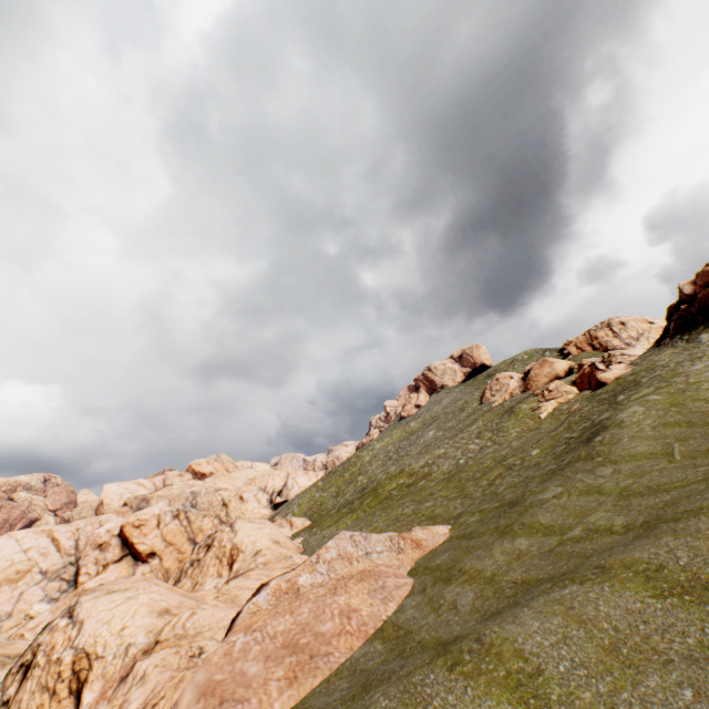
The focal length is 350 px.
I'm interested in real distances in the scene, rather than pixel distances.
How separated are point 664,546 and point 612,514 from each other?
16.4ft

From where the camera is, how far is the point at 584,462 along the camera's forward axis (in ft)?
55.9

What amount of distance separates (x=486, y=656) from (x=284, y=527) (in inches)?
2429

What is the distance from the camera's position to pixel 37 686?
17781 millimetres

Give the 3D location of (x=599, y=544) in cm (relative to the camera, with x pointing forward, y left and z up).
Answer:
(936, -648, -502)

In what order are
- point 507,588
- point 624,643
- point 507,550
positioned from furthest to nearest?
point 507,550 → point 507,588 → point 624,643

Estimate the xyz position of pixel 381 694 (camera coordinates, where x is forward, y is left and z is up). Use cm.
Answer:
(582, -45, -557)

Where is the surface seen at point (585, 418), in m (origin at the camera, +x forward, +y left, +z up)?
(28.05, -18.27, -5.04)

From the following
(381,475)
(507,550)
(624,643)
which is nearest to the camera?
(624,643)

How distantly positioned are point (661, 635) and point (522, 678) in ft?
6.89

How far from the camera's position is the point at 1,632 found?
5916 cm

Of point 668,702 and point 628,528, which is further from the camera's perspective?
point 628,528

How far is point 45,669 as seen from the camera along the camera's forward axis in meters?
18.1

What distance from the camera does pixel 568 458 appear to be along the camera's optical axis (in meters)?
19.6

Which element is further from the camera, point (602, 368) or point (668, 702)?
point (602, 368)

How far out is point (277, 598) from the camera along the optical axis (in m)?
13.6

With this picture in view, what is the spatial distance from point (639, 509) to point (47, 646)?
29.2 metres

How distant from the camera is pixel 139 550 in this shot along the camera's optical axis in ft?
211

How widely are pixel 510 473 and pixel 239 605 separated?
20049mm

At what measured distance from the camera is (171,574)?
64.2 m

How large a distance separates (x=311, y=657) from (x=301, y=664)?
0.33m

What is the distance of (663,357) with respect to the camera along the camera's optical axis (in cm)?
2938
